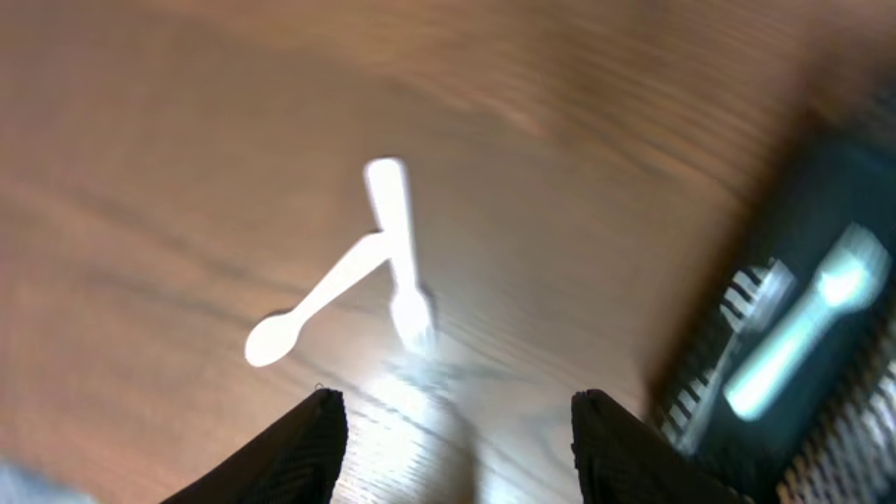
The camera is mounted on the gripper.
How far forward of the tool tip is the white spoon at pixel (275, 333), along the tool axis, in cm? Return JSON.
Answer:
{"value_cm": 24.9}
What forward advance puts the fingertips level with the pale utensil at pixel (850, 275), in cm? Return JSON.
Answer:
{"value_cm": 21.9}
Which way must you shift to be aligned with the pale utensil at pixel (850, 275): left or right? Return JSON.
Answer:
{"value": "right"}
